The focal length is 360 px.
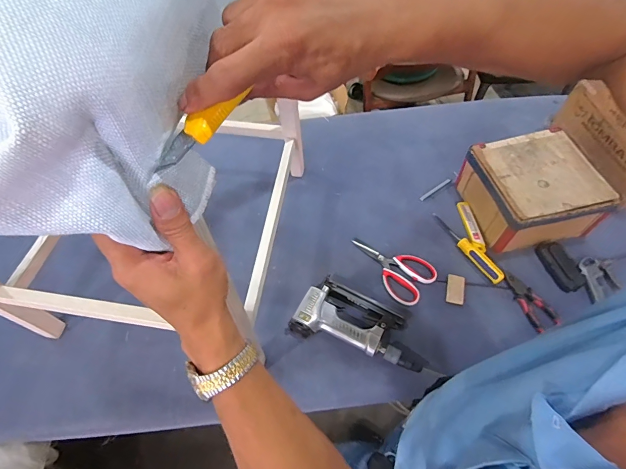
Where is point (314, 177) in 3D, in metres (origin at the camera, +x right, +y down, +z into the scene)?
(0.005, -0.151, 0.947)

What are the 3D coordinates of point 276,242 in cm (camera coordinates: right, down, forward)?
(-8.2, 1.9, 81.4)

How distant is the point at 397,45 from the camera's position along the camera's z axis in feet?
0.809

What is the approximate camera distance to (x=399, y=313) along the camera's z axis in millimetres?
719

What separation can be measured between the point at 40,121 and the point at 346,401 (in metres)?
0.641

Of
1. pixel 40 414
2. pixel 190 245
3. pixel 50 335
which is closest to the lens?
pixel 190 245

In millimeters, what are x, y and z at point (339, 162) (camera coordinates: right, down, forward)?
(72, -196, 968)

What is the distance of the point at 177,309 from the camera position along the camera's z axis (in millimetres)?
271

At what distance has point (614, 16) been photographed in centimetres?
26.7

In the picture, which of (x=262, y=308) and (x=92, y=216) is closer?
(x=92, y=216)

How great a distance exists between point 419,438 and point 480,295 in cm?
40.0

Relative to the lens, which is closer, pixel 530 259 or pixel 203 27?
pixel 203 27

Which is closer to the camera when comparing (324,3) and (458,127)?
(324,3)

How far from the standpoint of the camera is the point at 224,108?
0.228m

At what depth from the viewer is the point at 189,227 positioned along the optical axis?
259 mm

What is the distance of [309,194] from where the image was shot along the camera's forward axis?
0.911m

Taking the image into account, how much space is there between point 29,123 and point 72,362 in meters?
0.712

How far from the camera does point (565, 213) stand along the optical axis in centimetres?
70.7

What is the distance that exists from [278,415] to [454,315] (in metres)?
0.541

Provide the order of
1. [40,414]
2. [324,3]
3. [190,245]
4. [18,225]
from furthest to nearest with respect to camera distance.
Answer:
[40,414] → [190,245] → [324,3] → [18,225]

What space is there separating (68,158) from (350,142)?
0.861 metres

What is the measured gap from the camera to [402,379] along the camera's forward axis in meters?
0.664

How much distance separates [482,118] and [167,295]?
3.274 ft
